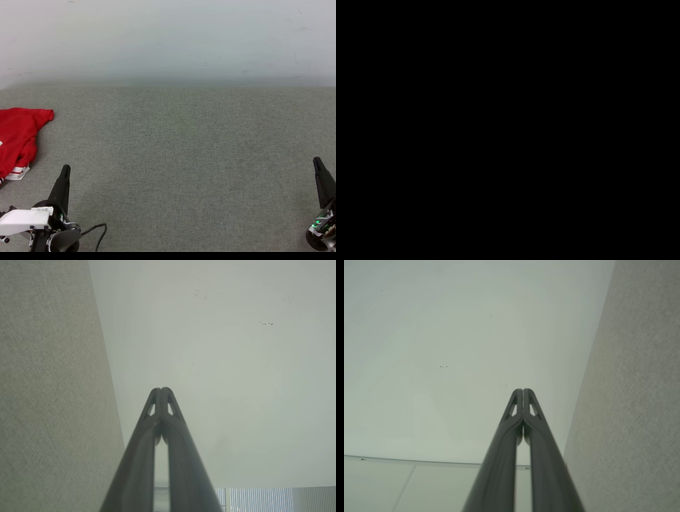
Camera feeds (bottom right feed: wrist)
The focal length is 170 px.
> Depth check: which is nearer the camera, the desk at (x=476, y=344) or the spot at (x=673, y=340)? Answer in a sentence.
The spot at (x=673, y=340) is closer.
> Distance from the spot at (x=456, y=311) to the wall at (x=421, y=347)? Answer in a sentence.
My estimate is 21.4cm.
> What distance is the wall at (x=421, y=347) from the camera at? Tell me briefly.
Estimated at 67.3cm.
> nearer the camera? the spot at (x=536, y=301) or the spot at (x=479, y=427)
Answer in a sentence.
The nearer one is the spot at (x=536, y=301).
> The spot at (x=359, y=403) is how far from the desk at (x=476, y=344)? Answer in a sentence.
That's roughly 73.4cm.
> In this picture, how far from the camera is the spot at (x=485, y=329)? Answer in a sentence.
It's 60.7cm away.
> I'd like the distance from the camera to the spot at (x=456, y=311). Tell me briefly.
Roughly 57.8cm from the viewpoint.
